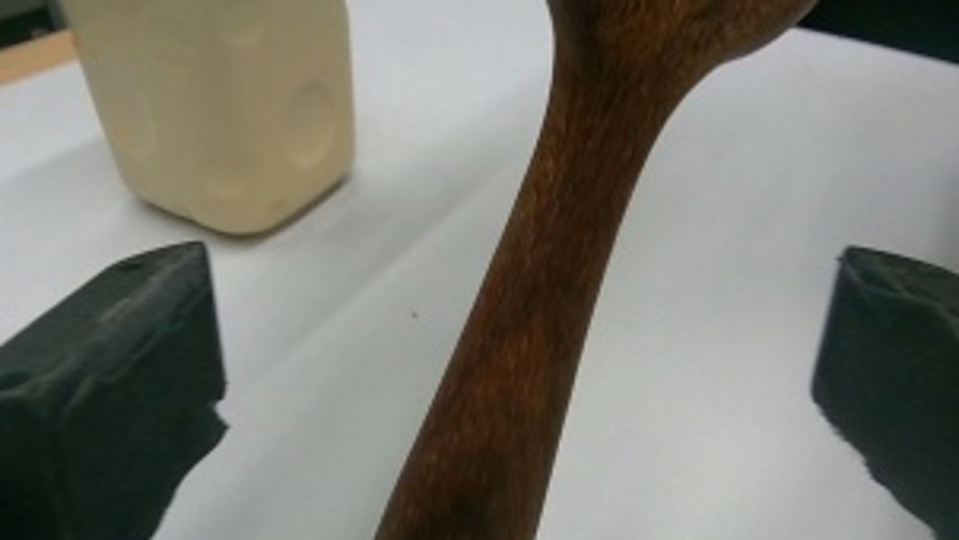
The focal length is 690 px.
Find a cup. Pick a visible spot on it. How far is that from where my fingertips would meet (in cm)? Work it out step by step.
Where the fingertips would meet: at (529, 351), depth: about 11.4 cm
Cup: at (204, 11), depth: about 21.5 cm
Ahead = object depth - fingertip depth = 21.5 - 11.4 = 10.1 cm
Right of the fingertips: about -9.3 cm
Down from the fingertips: about -10.0 cm
Total distance = sqrt(ahead^2 + right^2 + down^2) = sqrt(10.1^2 + (-9.3)^2 + (-10.0)^2) = 17.0 cm
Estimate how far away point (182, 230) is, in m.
0.29
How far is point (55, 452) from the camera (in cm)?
6.2
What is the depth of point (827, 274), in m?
0.28
